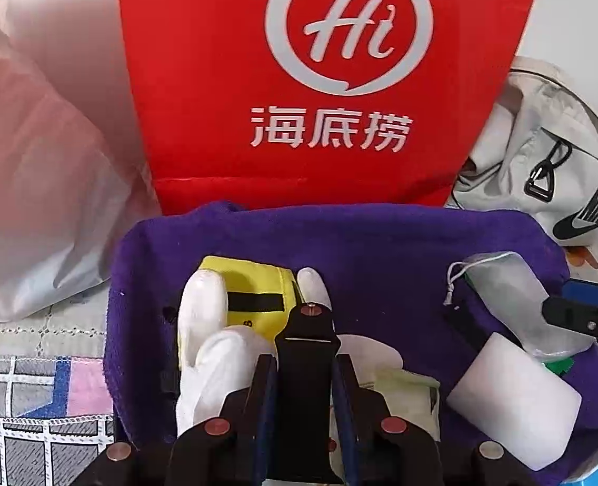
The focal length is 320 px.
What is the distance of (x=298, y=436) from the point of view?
10.4 cm

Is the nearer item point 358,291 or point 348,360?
point 348,360

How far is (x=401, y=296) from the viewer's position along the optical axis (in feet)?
0.70

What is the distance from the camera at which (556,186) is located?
0.23 m

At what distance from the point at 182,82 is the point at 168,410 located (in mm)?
167

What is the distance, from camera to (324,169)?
0.20 metres

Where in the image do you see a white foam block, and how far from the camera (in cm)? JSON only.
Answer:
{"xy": [519, 402], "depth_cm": 13.2}

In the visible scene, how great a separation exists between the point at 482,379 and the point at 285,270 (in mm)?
133

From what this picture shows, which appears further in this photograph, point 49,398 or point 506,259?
point 506,259

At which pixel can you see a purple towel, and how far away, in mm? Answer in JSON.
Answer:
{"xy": [387, 244], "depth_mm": 230}

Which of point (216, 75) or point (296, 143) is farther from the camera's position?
point (296, 143)

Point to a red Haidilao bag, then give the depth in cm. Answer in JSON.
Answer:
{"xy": [324, 49], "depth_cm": 14.3}

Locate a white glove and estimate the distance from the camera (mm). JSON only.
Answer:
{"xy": [208, 338], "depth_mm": 118}

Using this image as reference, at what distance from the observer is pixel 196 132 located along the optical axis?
0.567 feet

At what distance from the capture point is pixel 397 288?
0.712ft

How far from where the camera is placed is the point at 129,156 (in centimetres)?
20.1

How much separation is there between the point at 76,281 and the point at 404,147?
22.7 centimetres

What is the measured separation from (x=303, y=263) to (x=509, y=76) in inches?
9.06

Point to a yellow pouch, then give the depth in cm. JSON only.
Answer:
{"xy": [256, 296], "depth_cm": 17.7}

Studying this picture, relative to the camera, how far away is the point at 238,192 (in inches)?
8.28

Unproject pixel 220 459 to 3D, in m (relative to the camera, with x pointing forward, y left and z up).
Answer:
(0.065, 0.020, -0.052)

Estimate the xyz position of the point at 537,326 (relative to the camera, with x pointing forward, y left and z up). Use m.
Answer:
(0.174, -0.166, -0.052)
